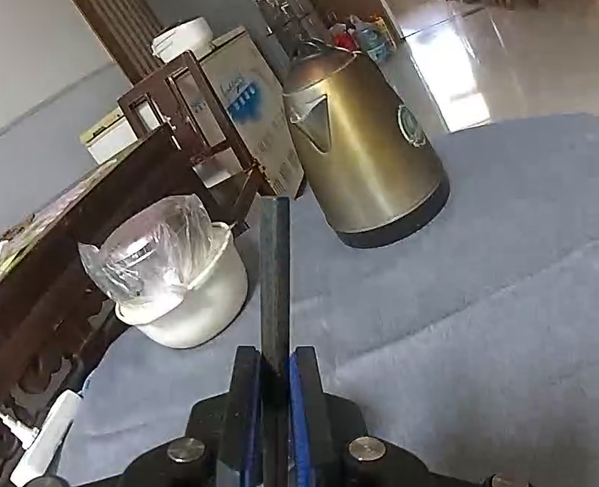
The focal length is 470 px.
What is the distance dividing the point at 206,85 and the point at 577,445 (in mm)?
1575

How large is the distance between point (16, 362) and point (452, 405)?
566 millimetres

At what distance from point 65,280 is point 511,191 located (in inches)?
25.18

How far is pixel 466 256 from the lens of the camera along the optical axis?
16.99 inches

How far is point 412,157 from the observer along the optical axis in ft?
1.592

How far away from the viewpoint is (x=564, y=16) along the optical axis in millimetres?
2493

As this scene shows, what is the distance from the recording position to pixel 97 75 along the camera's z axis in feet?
7.113

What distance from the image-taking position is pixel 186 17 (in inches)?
103.56

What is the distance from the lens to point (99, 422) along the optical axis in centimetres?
51.4

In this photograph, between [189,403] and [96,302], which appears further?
[96,302]

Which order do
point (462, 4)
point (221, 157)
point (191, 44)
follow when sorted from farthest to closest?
point (462, 4), point (191, 44), point (221, 157)

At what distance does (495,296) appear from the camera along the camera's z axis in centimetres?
36.9

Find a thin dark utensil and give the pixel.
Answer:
[275,279]

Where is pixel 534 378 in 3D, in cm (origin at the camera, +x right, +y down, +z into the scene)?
(16.6, 9.4, 28.7)

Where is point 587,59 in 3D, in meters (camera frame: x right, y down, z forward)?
(1.466, -0.909, 1.877)

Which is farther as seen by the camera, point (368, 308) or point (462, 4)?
point (462, 4)

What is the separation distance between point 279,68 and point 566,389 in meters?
2.658

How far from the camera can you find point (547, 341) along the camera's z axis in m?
0.305
